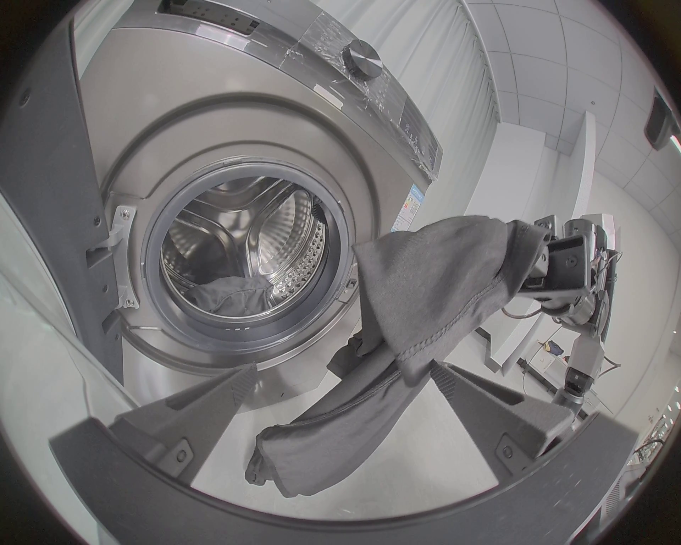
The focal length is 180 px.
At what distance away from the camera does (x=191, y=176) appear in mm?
143

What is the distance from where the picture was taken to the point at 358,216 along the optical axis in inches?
12.38

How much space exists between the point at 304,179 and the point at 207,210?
33.0 cm

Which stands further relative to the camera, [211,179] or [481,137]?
[481,137]

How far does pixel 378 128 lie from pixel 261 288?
42.2 cm

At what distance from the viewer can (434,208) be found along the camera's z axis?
1542 millimetres

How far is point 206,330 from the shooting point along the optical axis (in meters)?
0.267

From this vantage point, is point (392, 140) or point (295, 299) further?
point (295, 299)

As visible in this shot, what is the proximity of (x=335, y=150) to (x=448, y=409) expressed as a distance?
111.3 centimetres

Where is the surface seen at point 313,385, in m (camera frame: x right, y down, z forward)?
(-0.090, 0.375, 0.546)

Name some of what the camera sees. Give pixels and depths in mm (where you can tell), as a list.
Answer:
- drum [233,233]: 451 mm
- garment [425,285]

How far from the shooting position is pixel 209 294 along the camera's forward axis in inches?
14.93

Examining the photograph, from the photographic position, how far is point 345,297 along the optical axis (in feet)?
1.348

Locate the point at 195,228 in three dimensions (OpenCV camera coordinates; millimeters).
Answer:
(-376, -113, 396)

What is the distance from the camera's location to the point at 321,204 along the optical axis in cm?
28.5

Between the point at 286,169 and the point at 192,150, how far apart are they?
108mm

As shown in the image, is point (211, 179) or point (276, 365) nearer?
point (211, 179)

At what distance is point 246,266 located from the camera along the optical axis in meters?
0.524
